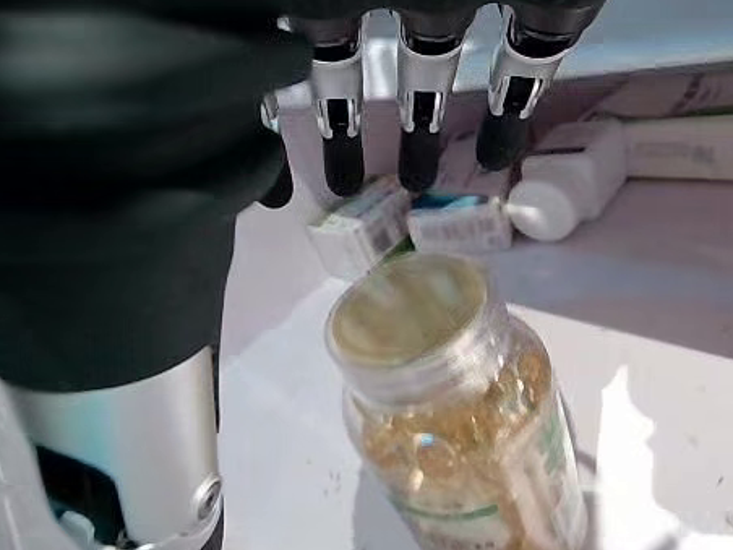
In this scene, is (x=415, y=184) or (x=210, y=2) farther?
(x=415, y=184)

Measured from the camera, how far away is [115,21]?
4.6cm

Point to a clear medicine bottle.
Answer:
[459, 422]

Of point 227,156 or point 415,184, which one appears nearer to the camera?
point 227,156

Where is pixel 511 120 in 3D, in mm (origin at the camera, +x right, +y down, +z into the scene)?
(34, -36, 119)

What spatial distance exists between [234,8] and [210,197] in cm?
1.9

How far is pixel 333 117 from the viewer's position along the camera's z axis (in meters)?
0.12

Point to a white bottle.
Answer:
(566,195)

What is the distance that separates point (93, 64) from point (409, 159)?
3.68 inches

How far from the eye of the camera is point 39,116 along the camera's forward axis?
0.05m

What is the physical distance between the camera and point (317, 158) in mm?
298

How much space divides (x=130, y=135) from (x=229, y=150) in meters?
0.01

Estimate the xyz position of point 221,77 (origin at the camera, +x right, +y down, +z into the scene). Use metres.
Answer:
(-0.015, -0.020, 0.052)

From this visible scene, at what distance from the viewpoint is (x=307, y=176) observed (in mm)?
303

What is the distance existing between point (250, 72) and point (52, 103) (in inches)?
0.74

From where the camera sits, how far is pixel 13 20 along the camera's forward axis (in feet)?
0.14

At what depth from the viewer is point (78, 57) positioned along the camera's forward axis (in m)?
0.05

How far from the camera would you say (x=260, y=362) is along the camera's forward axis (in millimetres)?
270

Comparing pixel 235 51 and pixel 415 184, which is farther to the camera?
pixel 415 184
